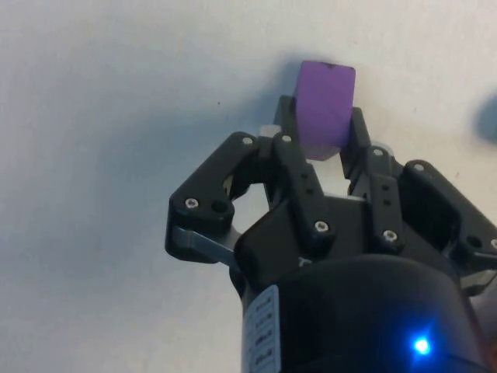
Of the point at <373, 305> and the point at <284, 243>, the point at <373, 305> is higher.
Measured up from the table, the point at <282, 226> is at 14 centimetres.
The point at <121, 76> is 0 centimetres above the table.
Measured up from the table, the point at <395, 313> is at 18 centimetres.
